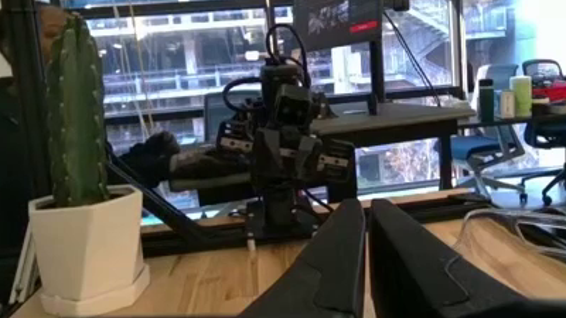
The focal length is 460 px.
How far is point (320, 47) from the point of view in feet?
4.32

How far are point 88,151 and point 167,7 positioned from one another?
9.928 feet

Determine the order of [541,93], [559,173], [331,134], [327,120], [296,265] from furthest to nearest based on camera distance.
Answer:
[559,173], [541,93], [327,120], [331,134], [296,265]

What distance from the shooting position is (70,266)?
1.870 feet

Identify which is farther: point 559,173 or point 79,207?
point 559,173

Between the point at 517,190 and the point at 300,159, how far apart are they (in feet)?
10.64

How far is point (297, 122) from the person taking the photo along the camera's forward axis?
0.63 metres

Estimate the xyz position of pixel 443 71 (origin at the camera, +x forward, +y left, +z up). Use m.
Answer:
(3.495, -1.265, 0.690)

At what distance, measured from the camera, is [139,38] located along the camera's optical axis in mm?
3385

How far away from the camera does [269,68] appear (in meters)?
0.65

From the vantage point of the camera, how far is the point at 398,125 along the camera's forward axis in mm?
1077

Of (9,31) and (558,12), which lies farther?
(558,12)

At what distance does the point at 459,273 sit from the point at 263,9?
3492 mm

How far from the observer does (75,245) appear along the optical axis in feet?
1.84

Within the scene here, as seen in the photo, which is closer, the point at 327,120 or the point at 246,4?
the point at 327,120

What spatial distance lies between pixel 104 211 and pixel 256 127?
21.6cm

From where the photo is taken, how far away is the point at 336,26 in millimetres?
1242

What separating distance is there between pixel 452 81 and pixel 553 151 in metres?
0.94

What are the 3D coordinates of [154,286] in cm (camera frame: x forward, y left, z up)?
(65.1, 17.3, -17.3)

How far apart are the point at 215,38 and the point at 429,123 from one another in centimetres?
258.5

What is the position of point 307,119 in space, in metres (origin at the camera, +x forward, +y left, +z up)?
(0.628, -0.035, 0.055)

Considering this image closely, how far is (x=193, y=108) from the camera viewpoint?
11.443 feet

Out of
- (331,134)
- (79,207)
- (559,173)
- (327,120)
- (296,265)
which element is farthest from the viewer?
(559,173)
